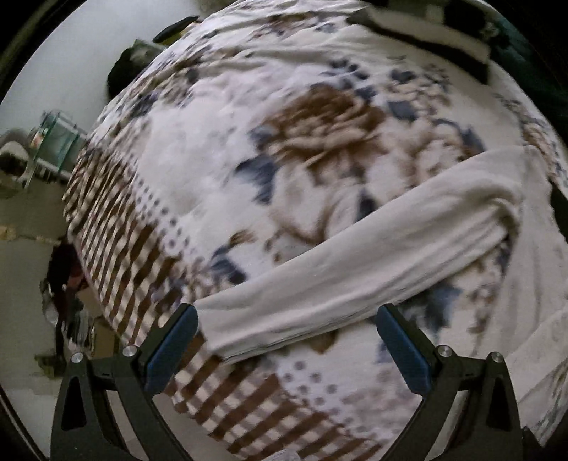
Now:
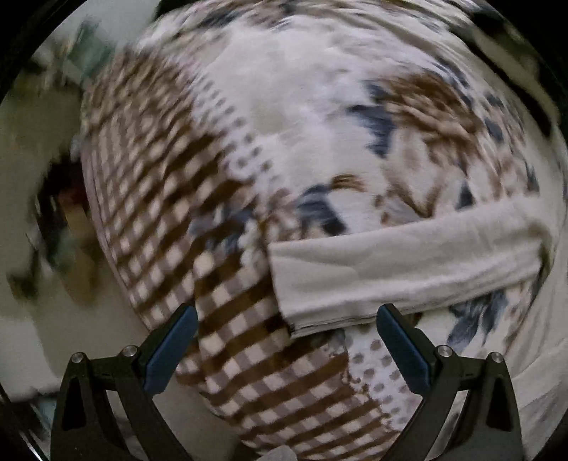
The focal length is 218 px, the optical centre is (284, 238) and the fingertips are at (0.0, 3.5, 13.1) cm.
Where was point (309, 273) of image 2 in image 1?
[222, 317]
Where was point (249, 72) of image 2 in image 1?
[166, 160]
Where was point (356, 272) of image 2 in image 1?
[254, 310]
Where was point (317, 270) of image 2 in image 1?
[227, 314]
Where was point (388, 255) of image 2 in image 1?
[276, 291]
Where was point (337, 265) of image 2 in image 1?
[240, 308]
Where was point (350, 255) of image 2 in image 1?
[247, 298]
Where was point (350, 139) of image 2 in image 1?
[239, 197]
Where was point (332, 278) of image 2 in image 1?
[238, 318]
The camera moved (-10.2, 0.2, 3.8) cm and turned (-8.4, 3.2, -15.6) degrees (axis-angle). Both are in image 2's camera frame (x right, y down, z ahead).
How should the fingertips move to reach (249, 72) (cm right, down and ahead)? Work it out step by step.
In image 1: (166, 160)
Lens distortion: too large to triangulate
Estimated depth ≈ 19.4 cm
Right of the camera ≈ -4.0 cm
Down from the camera ≈ -19.2 cm
Offset = (right, down, depth) − fingertips = (-4.0, -19.2, 19.4) − (0.0, 3.5, 13.1) = (-4.0, -22.7, 6.3) cm
Between the fingers? no
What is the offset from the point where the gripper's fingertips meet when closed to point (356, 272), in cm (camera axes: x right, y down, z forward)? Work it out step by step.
In image 1: (254, 310)
Lens distortion: small
Without the rotation = (254, 310) rotated by (8.4, -3.2, 15.6) degrees = (229, 265)
Shift in x = 229 − 356 = -127 px
Pixels from centre = 229 − 284 = -55 px
Depth = (focal length × move right − pixels from centre × move ahead) / shift = (218 × (-10.2) − (-55) × 3.8) / (-127) = (-2223.6 − (-209)) / (-127) = -2014.6 / (-127) = 15.9 cm
Right of the camera ≈ 5.4 cm
Down from the camera ≈ 2.6 cm
Offset = (right, down, depth) − fingertips = (5.4, 2.6, 15.9) − (0.0, 3.5, 13.1) = (5.4, -0.9, 2.8) cm
Between the fingers? no
